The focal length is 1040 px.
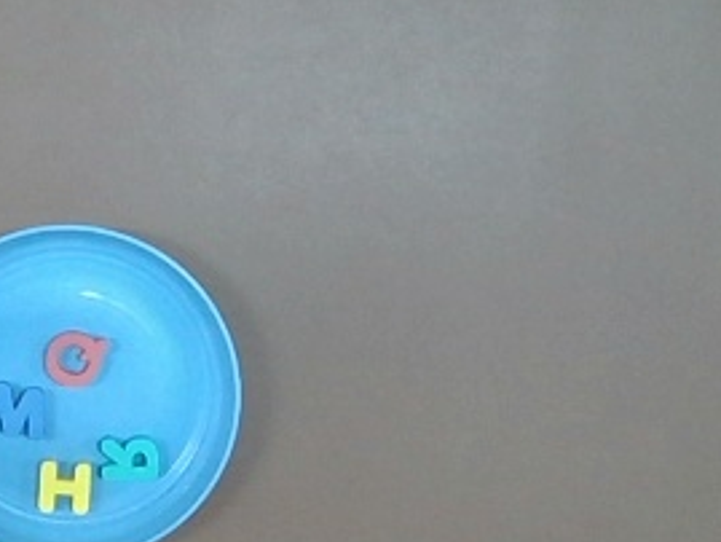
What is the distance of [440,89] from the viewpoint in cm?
61.7

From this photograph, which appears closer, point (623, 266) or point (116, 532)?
point (116, 532)

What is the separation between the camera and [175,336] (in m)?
0.593

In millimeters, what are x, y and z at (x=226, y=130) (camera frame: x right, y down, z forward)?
(-78, -81, 596)

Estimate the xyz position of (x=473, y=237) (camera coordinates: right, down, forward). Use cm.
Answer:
(6.3, -1.9, 62.8)

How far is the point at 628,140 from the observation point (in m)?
0.639

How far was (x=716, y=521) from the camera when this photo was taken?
0.672 metres

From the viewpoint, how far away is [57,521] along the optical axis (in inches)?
23.04

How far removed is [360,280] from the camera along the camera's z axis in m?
0.618

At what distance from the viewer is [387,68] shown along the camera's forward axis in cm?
61.0

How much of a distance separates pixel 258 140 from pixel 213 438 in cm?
17.4

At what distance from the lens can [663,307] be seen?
2.142 feet

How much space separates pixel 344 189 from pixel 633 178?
17.0cm

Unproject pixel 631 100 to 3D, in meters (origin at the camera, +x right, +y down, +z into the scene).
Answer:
(0.153, -0.098, 0.637)

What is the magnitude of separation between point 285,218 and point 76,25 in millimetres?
162

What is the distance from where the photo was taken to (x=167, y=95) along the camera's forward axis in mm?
588

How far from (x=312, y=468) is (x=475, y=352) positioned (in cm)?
11.9

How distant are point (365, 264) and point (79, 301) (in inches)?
6.64

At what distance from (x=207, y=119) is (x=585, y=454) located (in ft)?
0.994

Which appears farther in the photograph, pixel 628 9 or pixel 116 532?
pixel 628 9
